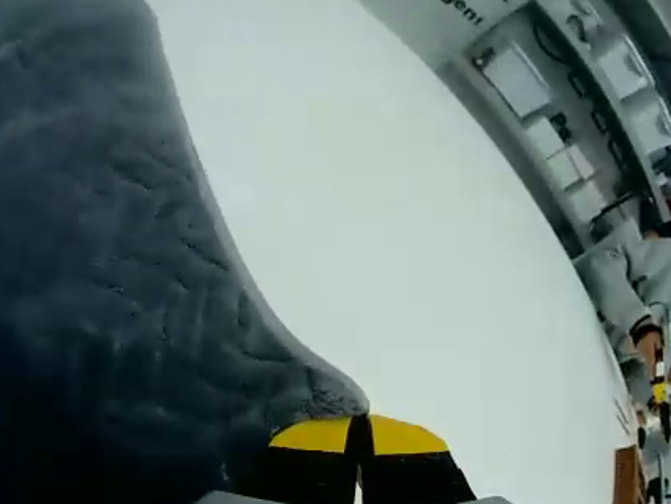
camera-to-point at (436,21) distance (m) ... 1.73
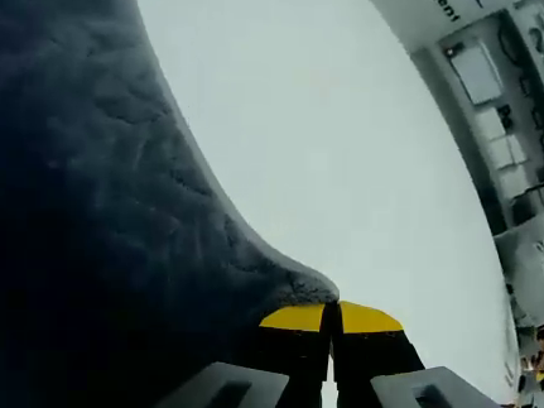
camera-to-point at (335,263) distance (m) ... 0.17
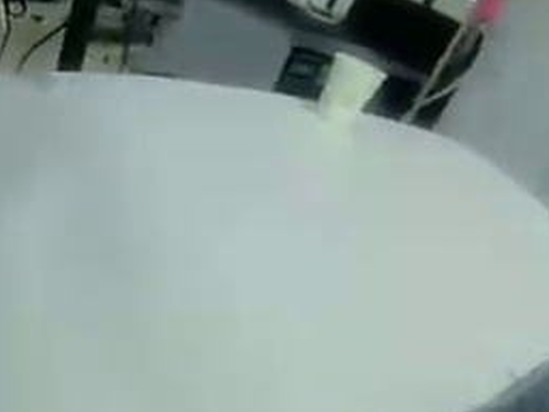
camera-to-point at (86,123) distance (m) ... 0.34
